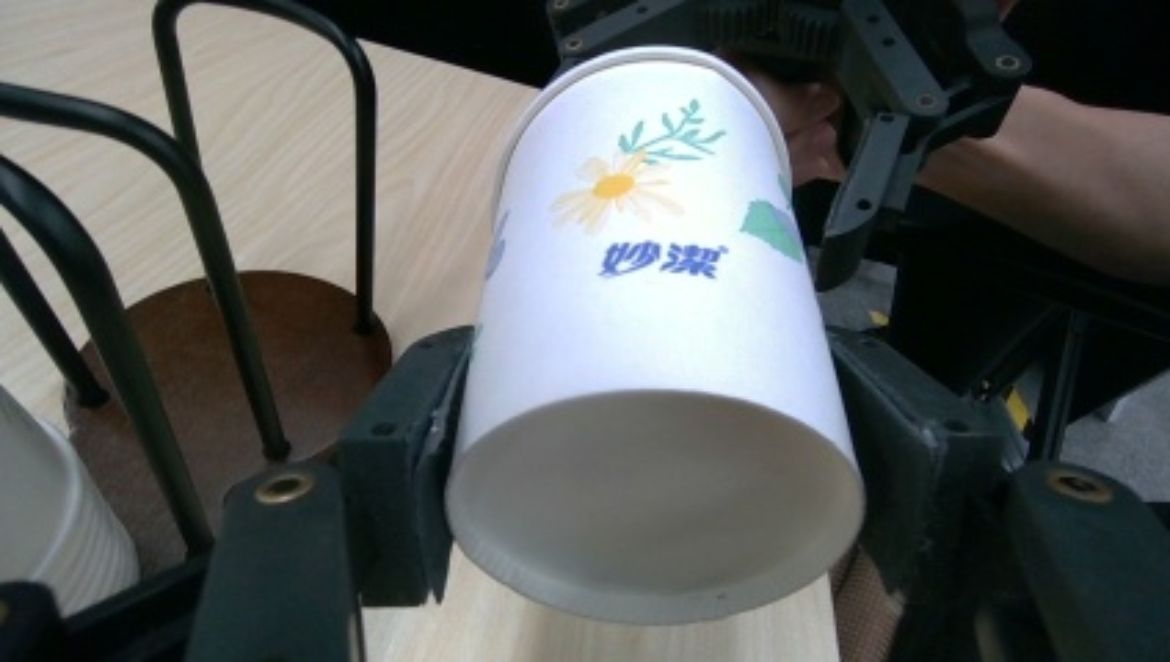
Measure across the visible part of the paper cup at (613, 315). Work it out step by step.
Real size: about 9.2 cm
Opposite edges: (559, 78), (683, 622)
Size in pixels = sqrt((683 - 559)^2 + (622 - 78)^2) = 558 px
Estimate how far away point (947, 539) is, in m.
0.064
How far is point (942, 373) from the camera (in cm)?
43.3
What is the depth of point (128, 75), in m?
0.377
